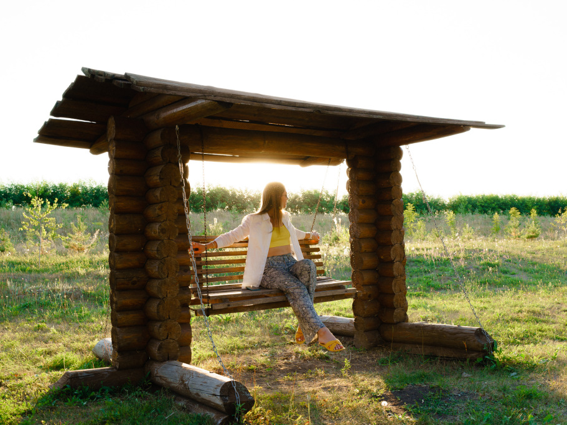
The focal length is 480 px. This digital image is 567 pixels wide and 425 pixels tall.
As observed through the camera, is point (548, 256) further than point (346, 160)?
Yes

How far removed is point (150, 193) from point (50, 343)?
11.5ft

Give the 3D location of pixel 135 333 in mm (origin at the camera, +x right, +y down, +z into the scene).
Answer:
(-1663, 1369, 5461)

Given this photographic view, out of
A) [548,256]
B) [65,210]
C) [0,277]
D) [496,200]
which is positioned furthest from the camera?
[496,200]

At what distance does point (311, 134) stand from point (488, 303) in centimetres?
546

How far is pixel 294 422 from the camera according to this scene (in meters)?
4.37

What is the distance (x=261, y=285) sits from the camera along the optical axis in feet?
19.7

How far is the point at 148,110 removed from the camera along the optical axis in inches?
206

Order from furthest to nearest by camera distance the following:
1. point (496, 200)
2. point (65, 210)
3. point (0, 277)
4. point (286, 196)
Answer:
point (496, 200) → point (65, 210) → point (0, 277) → point (286, 196)

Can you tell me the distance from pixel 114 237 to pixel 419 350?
14.0 feet

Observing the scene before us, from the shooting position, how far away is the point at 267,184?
20.2 feet

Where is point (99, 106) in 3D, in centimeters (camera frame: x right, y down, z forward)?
(-202, -117, 534)

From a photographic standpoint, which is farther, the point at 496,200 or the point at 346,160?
the point at 496,200

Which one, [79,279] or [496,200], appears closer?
[79,279]

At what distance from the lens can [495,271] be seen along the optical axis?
41.0 ft

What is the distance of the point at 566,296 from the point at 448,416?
6.86 m

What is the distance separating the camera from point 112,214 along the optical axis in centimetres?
540

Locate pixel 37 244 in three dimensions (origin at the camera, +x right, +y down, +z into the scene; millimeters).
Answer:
(-7440, 958, 14689)

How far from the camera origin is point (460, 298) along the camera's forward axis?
1022cm

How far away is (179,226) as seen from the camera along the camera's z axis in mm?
5686

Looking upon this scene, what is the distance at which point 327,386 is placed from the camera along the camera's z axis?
18.1ft

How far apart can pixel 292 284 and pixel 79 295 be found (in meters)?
6.56

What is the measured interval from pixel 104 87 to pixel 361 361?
4679mm
